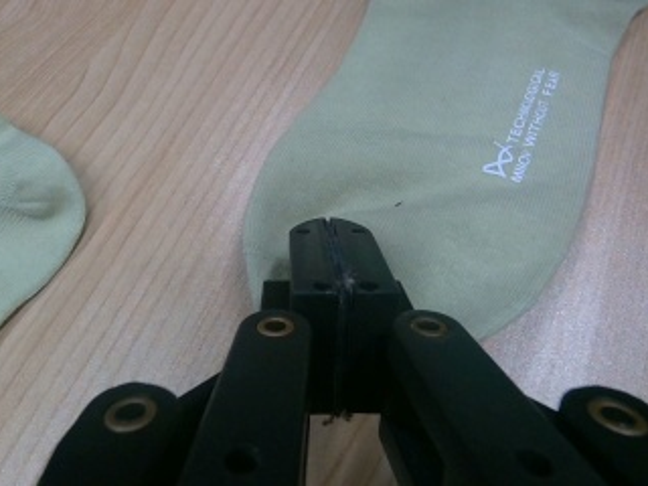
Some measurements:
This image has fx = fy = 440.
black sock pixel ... not in view
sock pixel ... x=452, y=152
